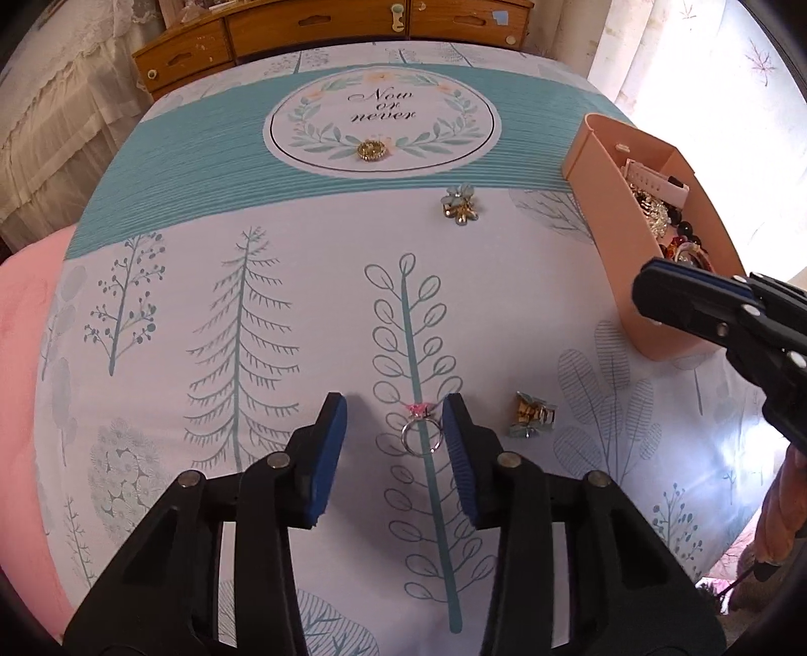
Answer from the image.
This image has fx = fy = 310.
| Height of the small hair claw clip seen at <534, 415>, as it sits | 1.6 cm. |
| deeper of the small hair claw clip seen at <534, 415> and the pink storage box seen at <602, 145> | The pink storage box. |
